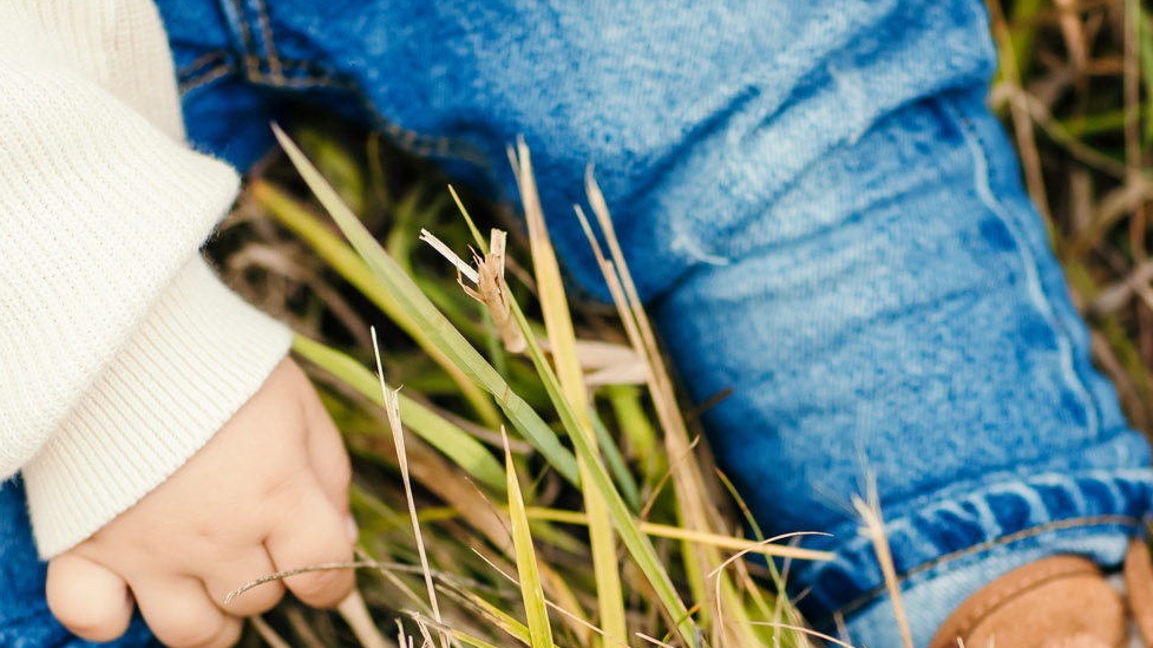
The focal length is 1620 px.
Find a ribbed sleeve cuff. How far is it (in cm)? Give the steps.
Position in the image: (150, 406)
Opposite edges: (32, 541), (247, 302)
Size in the image = sqrt((247 - 32)**2 + (541 - 302)**2) = 321 px
Physical size ~ 5.9 cm
Distance = focal length * physical size / size in the image = 1620 * 5.9 / 321 = 29.8 cm
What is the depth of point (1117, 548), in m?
0.336
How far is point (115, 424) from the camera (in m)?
0.299
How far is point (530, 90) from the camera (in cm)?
33.2
